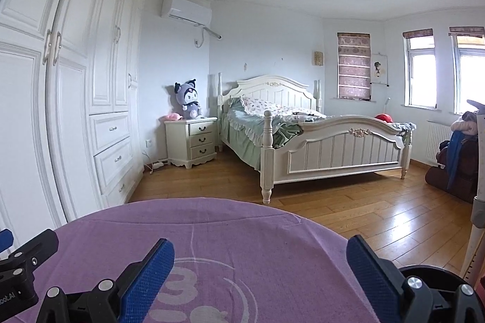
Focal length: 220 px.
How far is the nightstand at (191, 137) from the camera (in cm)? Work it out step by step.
True size ≈ 56.7 cm
Endpoints: (190, 119), (194, 165)
Size in pixels = sqrt((194 - 190)^2 + (165 - 119)^2) = 46 px
Distance = focal length * true size / size in pixels = 220 * 56.7 / 46 = 271.2 cm
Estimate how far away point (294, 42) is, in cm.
333.5
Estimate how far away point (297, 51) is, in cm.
340.8
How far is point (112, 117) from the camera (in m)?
1.26
